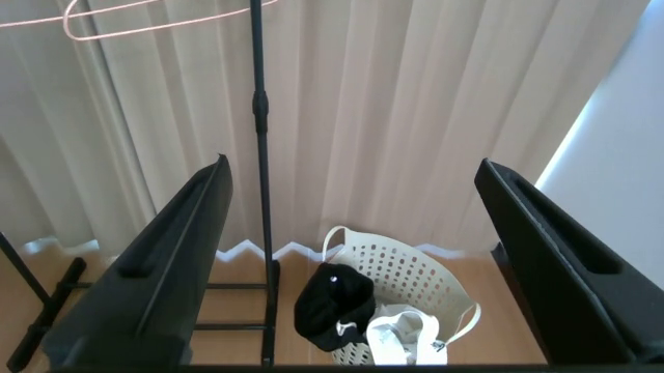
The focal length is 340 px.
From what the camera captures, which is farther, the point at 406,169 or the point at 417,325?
the point at 406,169

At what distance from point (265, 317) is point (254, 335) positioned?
0.070m

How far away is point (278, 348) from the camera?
3.751 feet

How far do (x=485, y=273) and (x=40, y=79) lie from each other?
1.704 m

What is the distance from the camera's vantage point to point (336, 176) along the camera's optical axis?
1.211m

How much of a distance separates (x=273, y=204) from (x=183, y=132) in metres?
0.403

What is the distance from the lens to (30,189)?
1.186 m

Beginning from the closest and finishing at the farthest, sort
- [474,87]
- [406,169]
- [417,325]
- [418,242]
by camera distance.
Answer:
[417,325] < [474,87] < [406,169] < [418,242]

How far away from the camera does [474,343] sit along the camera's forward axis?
1.225 meters

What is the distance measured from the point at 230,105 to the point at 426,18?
61.0cm

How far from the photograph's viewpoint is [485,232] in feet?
4.794

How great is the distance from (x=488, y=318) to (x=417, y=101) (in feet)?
2.925

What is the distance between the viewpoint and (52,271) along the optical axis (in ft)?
4.237

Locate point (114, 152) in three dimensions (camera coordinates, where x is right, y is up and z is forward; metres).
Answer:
(-0.720, 0.112, 1.124)

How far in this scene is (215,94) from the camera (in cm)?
100.8

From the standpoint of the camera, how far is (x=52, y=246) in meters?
1.382

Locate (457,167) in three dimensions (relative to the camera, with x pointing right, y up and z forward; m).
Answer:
(0.454, 0.068, 1.213)

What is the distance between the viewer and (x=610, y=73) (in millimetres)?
992

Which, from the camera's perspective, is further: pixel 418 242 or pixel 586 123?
pixel 418 242

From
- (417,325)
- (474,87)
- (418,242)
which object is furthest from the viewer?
(418,242)

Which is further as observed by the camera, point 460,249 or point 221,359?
point 460,249

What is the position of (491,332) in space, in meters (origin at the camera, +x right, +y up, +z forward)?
(0.604, -0.549, 1.264)

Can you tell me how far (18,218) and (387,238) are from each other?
1382 millimetres
